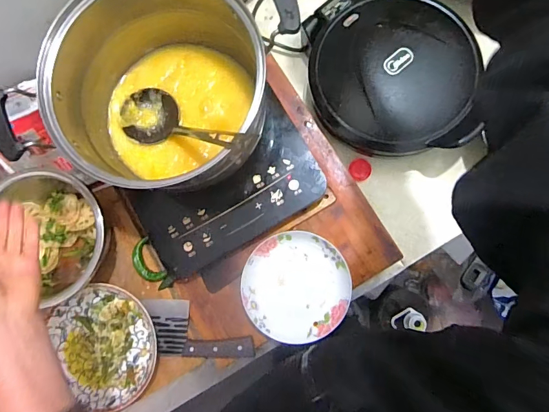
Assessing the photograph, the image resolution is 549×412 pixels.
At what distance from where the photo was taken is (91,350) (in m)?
0.65

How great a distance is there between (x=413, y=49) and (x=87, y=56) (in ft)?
1.62

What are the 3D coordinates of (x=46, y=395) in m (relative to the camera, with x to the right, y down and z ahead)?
(-0.228, 0.189, 0.391)

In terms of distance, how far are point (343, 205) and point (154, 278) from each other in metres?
0.35

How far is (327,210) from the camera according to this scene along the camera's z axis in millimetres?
672

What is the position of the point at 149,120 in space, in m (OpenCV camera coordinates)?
(-0.209, -0.143, 0.655)

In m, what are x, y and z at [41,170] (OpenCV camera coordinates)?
(-0.368, -0.056, 0.619)

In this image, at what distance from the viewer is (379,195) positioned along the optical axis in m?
0.71

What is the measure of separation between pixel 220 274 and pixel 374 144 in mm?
344

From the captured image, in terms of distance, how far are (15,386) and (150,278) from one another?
0.30 metres

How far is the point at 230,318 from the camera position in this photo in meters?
0.67

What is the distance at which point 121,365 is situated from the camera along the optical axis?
652mm

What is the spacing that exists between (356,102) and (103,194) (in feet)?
1.55

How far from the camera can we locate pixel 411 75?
2.041ft

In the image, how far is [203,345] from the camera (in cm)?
64.1

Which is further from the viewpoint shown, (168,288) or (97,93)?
(168,288)

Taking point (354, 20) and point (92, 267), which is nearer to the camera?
point (92, 267)

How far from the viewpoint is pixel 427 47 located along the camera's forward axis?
2.048 feet

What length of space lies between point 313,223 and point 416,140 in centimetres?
21.4

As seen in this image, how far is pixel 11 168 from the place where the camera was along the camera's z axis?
65.1 cm

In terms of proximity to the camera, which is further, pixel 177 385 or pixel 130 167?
pixel 177 385
